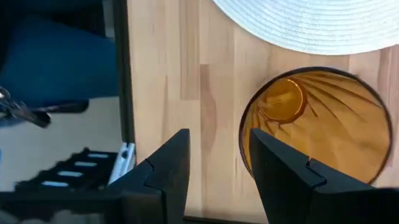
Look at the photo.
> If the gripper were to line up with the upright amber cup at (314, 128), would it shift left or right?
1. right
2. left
1.
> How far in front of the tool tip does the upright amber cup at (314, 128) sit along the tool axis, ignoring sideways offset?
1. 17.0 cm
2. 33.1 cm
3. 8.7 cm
1.
